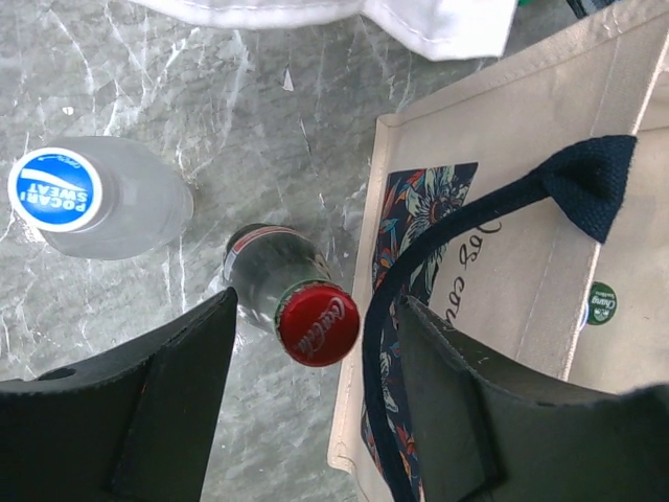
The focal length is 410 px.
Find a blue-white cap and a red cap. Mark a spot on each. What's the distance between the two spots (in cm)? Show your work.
Blue-white cap: at (54, 185), depth ≈ 14.0 cm
Red cap: at (319, 318), depth ≈ 13.0 cm
Gap across the image ≈ 10.2 cm
Depth gap = 14.0 − 13.0 = 1.0 cm
Straight-line distance = √(gap across the image² + depth gap²) = √(10.2² + 1.0²) = 10.2 cm
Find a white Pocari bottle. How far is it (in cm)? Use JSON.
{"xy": [100, 198], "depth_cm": 14.6}
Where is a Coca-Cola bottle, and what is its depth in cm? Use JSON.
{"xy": [277, 272], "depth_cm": 17.1}
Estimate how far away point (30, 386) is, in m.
0.063
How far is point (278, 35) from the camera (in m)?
0.353
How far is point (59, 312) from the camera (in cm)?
32.9
